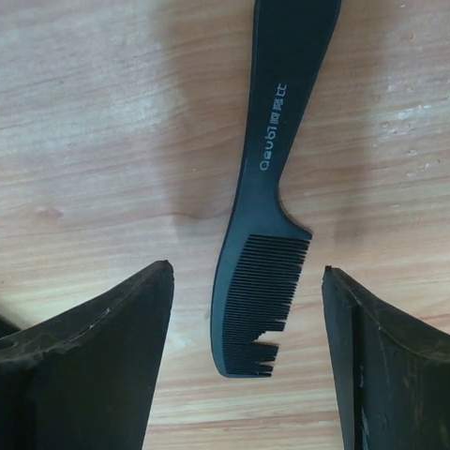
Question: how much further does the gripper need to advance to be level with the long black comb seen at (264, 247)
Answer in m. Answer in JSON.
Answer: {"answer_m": 0.013}

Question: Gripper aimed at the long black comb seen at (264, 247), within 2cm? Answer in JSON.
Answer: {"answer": true}

